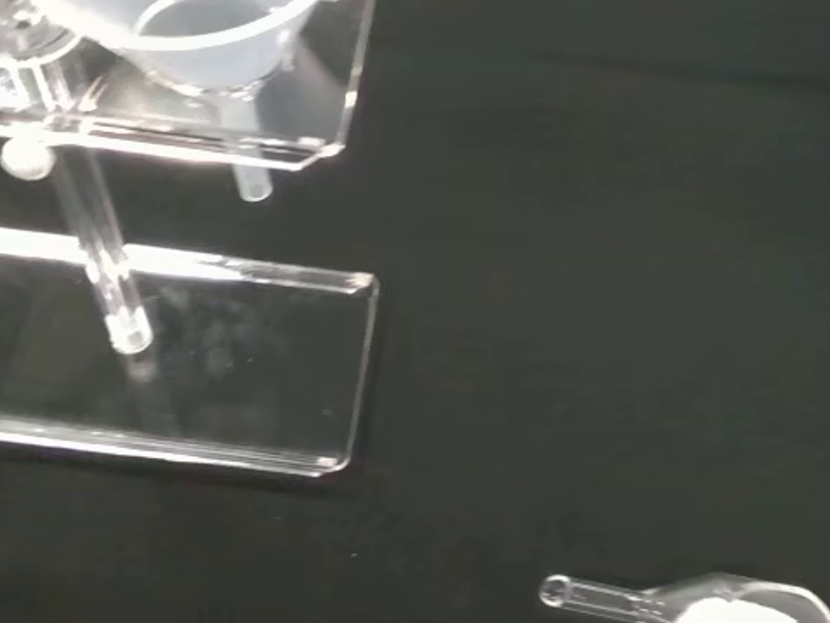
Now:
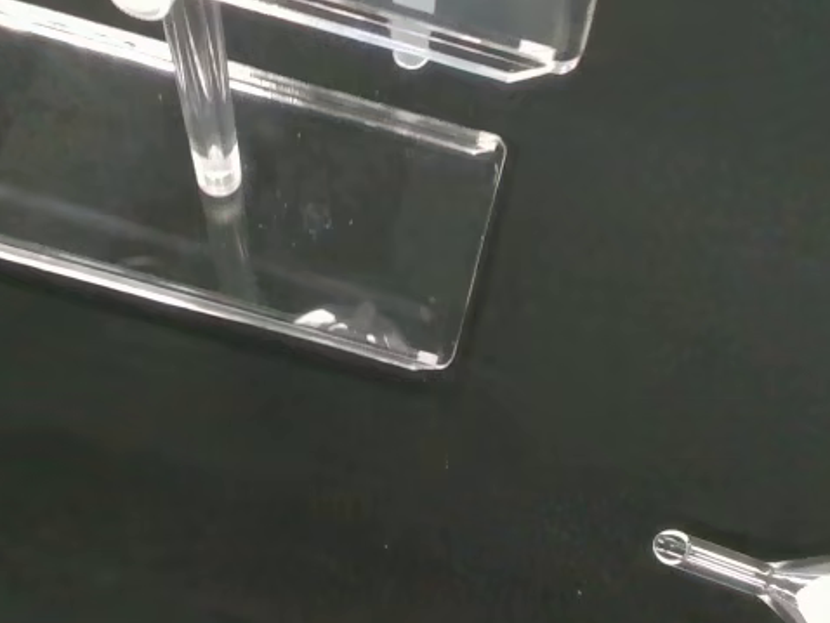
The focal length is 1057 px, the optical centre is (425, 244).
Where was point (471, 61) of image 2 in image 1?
[273, 159]
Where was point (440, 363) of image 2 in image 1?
[338, 464]
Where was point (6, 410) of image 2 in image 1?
out of view
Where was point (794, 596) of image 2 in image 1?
[671, 619]
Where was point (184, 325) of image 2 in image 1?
[111, 467]
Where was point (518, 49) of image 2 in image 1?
[298, 143]
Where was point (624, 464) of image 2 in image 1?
[510, 529]
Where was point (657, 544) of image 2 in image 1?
[543, 590]
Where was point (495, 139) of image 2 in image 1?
[369, 277]
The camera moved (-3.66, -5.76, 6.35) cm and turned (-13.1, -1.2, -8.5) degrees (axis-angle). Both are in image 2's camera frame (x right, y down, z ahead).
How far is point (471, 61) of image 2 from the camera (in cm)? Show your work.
Same point in image 1: (273, 159)
Lens distortion: small
Corrected for the turn = (273, 159) rotated by (13.1, 1.2, 8.5) degrees = (322, -113)
Disparity in y = -113 - 61 = -174 px
Pixels from centre = -113 - 244 = -357 px
Depth = (focal length * move down - pixels from centre * move ahead) / disparity = (1057 * (-5.76) - (-357) * 6.35) / (-174) = (-6088.32 - (-2266.95)) / (-174) = -3821.37 / (-174) = 22.0 cm
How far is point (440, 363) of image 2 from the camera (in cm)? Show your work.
Same point in image 1: (338, 464)
Lens distortion: small
Corrected for the turn = (338, 464) rotated by (13.1, 1.2, 8.5) degrees = (349, 207)
Disparity in y = 207 - 363 = -156 px
Pixels from centre = 207 - 244 = -37 px
Depth = (focal length * move down - pixels from centre * move ahead) / disparity = (1057 * (-5.76) - (-37) * 6.35) / (-156) = (-6088.32 - (-234.95)) / (-156) = -5853.37 / (-156) = 37.5 cm
